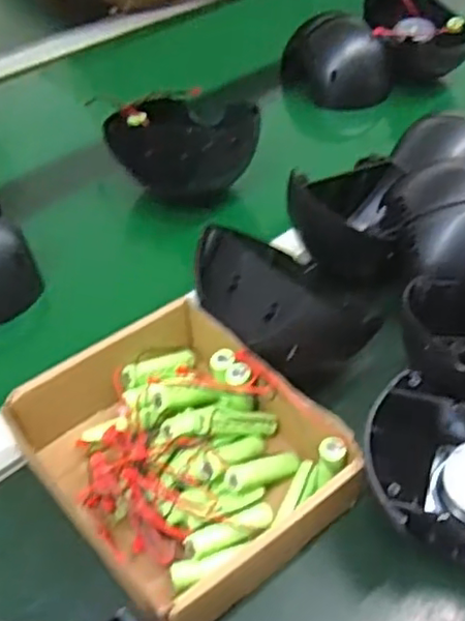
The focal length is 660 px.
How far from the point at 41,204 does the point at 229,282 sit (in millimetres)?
302

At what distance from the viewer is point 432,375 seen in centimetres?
40.5

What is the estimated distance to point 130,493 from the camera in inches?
14.76

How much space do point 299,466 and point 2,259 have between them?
0.893 ft

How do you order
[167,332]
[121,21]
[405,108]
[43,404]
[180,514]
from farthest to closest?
[121,21], [405,108], [167,332], [43,404], [180,514]

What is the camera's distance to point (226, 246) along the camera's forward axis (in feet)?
1.43

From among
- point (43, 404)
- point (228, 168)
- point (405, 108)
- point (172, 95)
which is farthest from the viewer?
point (405, 108)

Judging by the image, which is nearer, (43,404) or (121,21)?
(43,404)

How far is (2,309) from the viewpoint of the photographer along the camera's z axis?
51.4cm

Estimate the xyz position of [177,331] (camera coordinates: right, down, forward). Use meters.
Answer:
(-0.036, 0.015, 0.445)

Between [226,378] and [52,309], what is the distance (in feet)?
1.11

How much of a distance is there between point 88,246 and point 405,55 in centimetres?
38.7

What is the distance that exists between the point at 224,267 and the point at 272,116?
395mm

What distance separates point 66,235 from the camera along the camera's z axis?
0.68m

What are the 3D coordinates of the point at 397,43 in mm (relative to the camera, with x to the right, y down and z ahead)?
(173, -275, 695)

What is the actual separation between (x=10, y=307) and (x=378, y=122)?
46.8 cm

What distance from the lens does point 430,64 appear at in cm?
70.1

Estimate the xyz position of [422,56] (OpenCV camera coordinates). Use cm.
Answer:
(20.0, -26.4, 69.7)

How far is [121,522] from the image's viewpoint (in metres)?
0.38

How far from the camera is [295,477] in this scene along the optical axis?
0.38m

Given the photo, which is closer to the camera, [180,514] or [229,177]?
[180,514]

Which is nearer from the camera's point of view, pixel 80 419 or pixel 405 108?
pixel 80 419

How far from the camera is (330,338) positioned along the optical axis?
414mm
